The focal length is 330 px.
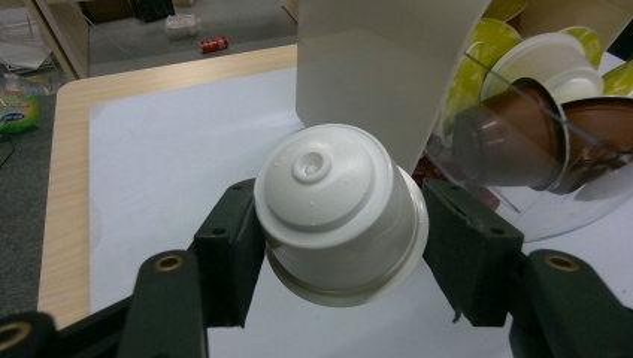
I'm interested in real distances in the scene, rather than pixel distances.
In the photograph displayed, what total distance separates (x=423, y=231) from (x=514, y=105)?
85 millimetres

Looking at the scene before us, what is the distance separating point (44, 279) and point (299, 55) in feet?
0.860

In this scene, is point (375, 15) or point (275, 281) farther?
point (275, 281)

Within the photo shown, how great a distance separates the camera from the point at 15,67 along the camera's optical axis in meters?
1.409

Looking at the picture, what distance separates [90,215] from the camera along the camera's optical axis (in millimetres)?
257

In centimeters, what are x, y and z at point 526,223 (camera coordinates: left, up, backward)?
(-9.7, -2.0, -15.0)

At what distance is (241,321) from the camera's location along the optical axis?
75mm

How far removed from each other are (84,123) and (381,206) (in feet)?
1.293

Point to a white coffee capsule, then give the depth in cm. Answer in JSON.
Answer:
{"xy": [339, 214], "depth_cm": 7.4}

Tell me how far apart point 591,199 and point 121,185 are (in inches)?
12.50

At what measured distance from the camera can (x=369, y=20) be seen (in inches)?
6.88

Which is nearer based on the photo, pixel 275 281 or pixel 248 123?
pixel 275 281

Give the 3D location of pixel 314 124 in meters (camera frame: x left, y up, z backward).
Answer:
(0.002, 0.049, -0.290)

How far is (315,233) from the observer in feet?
0.250

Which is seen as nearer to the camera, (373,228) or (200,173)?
(373,228)

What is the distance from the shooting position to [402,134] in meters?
0.180

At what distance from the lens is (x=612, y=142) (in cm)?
13.2

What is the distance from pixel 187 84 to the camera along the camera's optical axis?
0.406m
